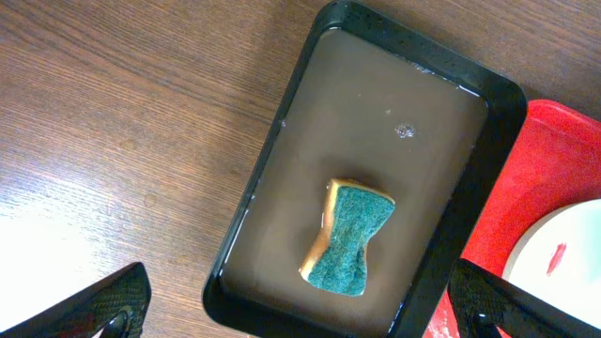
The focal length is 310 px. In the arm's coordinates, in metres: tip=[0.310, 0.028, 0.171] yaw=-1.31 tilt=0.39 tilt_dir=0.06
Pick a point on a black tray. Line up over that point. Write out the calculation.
Black tray: pixel (488, 169)
Going straight down, the gripper lands at: (283, 192)
Error right in the image ≈ 0.175 m
Error up in the image ≈ 0.024 m
Image right, in the arm's axes = (cos(yaw), sin(yaw)) = (cos(-1.31), sin(-1.31)) = (0.258, -0.966)
Image up, in the arm's axes = (-sin(yaw), cos(yaw)) = (0.966, 0.258)
Move = error right × image right + error up × image up = 0.175 × (0.258, -0.966) + 0.024 × (0.966, 0.258) = (0.068, -0.163) m
Target = tip + move = (0.310, 0.028) + (0.068, -0.163) = (0.378, -0.135) m
Distance to move = √(0.068² + (-0.163)²) = 0.177 m
Lined up to begin with (within 0.02 m)? 0.177 ≥ 0.02, so no
